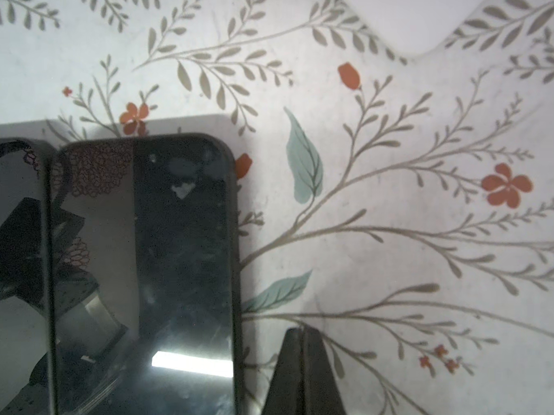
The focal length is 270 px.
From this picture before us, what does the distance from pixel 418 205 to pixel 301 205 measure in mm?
41

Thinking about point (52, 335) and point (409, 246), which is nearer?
point (409, 246)

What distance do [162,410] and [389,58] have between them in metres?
0.141

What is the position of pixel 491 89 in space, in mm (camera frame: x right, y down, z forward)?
(73, -38, 83)

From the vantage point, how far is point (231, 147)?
0.104 metres

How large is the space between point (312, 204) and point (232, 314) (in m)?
0.045

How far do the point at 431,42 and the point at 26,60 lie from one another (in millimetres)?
161

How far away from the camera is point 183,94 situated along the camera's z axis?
10.8cm

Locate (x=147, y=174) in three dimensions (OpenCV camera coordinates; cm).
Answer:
(-4.5, -1.1, 10.0)

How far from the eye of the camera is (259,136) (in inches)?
4.00

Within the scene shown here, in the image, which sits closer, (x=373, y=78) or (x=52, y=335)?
(x=373, y=78)

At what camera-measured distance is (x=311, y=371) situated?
0.074 metres

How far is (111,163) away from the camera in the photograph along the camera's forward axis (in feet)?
0.338

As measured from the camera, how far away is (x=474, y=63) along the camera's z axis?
8.4 cm

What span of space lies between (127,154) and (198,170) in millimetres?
27

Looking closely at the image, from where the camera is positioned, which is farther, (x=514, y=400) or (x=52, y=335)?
(x=52, y=335)

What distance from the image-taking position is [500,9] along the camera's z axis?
0.265ft

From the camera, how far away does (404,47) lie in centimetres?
8.2

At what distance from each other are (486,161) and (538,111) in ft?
0.075

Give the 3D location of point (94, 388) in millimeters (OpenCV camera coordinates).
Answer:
(-65, 61, 110)

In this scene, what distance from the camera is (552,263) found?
0.268ft
